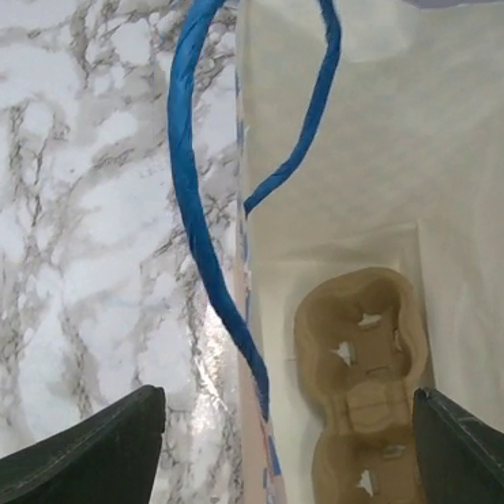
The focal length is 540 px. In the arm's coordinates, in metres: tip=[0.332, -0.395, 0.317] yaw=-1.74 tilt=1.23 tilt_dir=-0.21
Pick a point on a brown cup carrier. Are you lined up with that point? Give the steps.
Brown cup carrier: pixel (364, 409)
Where the gripper would land if it went straight down: (258, 483)
Offset right in the picture ≈ 0.076 m
Offset up in the picture ≈ 0.050 m
Picture right, in the arm's axes = (cos(yaw), sin(yaw)) = (cos(-1.74), sin(-1.74)) = (-0.168, -0.986)
Picture up, in the arm's axes = (-sin(yaw), cos(yaw)) = (0.986, -0.168)
Move = offset right × picture right + offset up × picture up = 0.076 × (-0.168, -0.986) + 0.050 × (0.986, -0.168) = (0.037, -0.083) m
New position = tip + move = (0.332, -0.395) + (0.037, -0.083) = (0.369, -0.478) m
Length of the move = √(0.037² + (-0.083)²) = 0.091 m
Lined up (within 0.02 m)? 0.091 ≥ 0.02, so no
